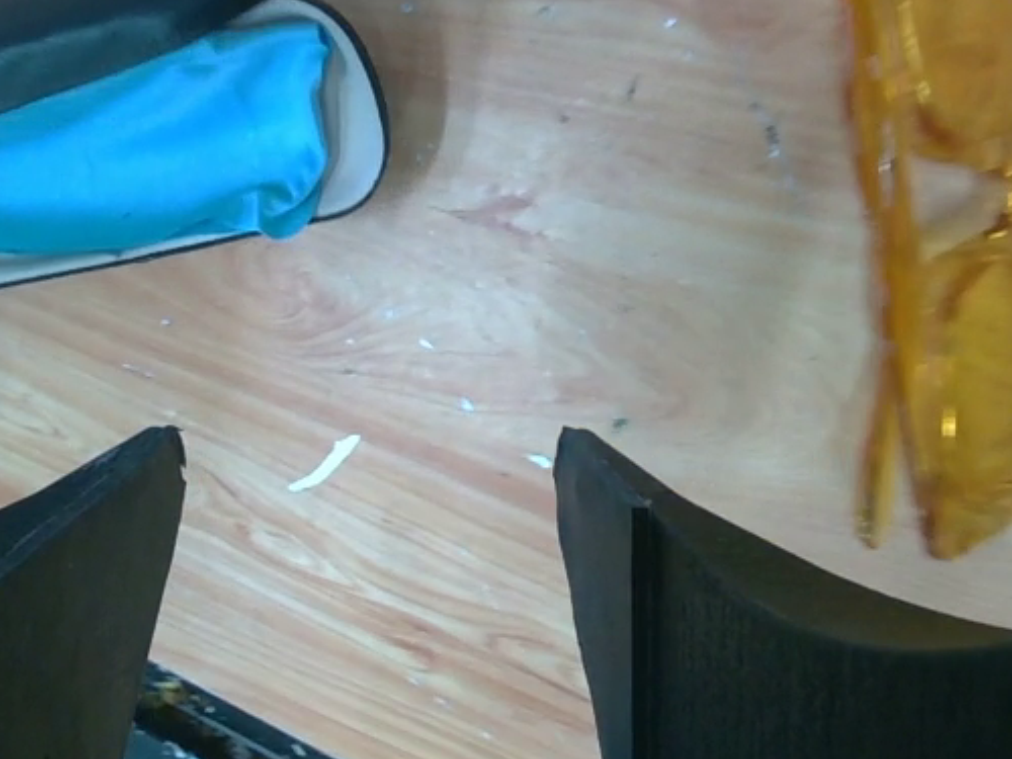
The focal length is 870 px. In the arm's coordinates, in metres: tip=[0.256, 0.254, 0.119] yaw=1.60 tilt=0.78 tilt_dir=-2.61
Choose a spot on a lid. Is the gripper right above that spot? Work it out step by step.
Lid: pixel (132, 1)
Going straight down, the gripper lands at: (540, 343)
Gap right in the image ≈ -0.049 m
Gap up in the image ≈ 0.077 m
Image right, in the arm's axes = (cos(yaw), sin(yaw)) = (cos(1.60), sin(1.60)) = (-0.029, 1.000)
Image up, in the arm's axes = (-sin(yaw), cos(yaw)) = (-1.000, -0.029)
Move = gap right × image right + gap up × image up = -0.049 × (-0.029, 1.000) + 0.077 × (-1.000, -0.029) = (-0.076, -0.051) m
Target = tip + move = (0.256, 0.254) + (-0.076, -0.051) = (0.180, 0.203) m
Length of the move = √((-0.076)² + (-0.051)²) = 0.092 m
Lined up (within 0.02 m)? 0.092 ≥ 0.02, so no
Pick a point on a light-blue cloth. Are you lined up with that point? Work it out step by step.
Light-blue cloth: pixel (173, 150)
Going straight down, the gripper lands at: (540, 343)
Gap right in the image ≈ -0.087 m
Gap up in the image ≈ 0.052 m
Image right, in the arm's axes = (cos(yaw), sin(yaw)) = (cos(1.60), sin(1.60)) = (-0.029, 1.000)
Image up, in the arm's axes = (-sin(yaw), cos(yaw)) = (-1.000, -0.029)
Move = gap right × image right + gap up × image up = -0.087 × (-0.029, 1.000) + 0.052 × (-1.000, -0.029) = (-0.049, -0.089) m
Target = tip + move = (0.256, 0.254) + (-0.049, -0.089) = (0.207, 0.165) m
Length of the move = √((-0.049)² + (-0.089)²) = 0.102 m
Lined up (within 0.02 m)? 0.102 ≥ 0.02, so no
